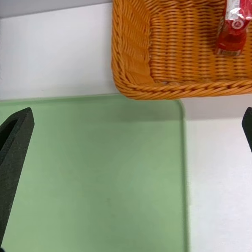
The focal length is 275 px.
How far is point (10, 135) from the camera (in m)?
0.098
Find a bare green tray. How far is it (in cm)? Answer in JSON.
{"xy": [94, 177], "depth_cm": 39.8}
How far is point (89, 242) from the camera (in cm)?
38.0
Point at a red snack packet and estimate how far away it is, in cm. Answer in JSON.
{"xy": [234, 17], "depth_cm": 29.6}
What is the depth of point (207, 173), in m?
0.367
